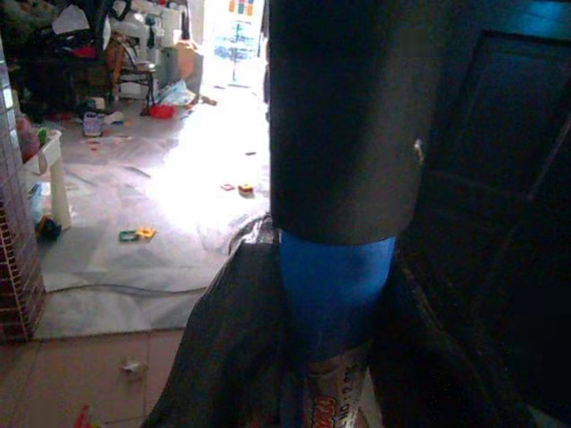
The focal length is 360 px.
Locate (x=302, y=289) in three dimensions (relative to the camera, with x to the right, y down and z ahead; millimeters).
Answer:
(3, 15, 66)

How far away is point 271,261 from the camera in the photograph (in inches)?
2.82

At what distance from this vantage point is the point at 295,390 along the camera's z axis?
79 mm

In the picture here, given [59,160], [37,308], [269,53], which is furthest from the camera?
[59,160]

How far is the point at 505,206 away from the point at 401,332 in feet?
3.528

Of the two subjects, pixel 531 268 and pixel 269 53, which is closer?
pixel 269 53

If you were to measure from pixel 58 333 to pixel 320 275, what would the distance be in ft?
4.147

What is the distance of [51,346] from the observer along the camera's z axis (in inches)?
40.61

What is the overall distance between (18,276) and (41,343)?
225mm

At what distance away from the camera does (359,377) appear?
0.080m

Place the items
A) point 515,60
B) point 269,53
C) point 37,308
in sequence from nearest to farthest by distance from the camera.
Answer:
point 269,53 < point 515,60 < point 37,308

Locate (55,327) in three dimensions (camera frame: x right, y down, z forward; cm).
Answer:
(-68.8, 36.0, 108.6)

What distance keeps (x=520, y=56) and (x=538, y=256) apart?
51.3 cm

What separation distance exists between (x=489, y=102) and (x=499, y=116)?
4.2cm

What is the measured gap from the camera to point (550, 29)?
2.773 ft

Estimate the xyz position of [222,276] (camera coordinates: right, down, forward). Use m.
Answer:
(-0.012, 0.013, 0.069)

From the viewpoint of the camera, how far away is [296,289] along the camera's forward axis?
67 millimetres

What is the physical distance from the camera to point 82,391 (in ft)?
3.063

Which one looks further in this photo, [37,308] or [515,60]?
[37,308]

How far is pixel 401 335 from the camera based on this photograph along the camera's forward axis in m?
0.066

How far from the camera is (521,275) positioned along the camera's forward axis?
3.289 feet

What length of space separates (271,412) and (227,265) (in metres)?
0.027
